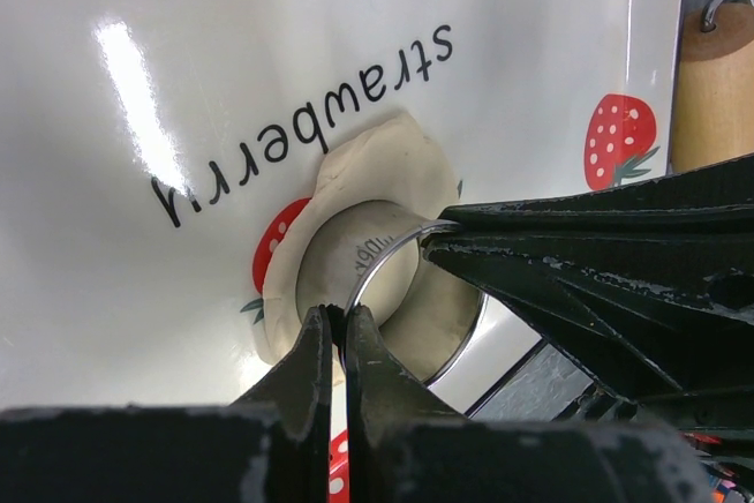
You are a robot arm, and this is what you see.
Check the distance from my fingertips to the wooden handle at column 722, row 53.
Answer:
212mm.
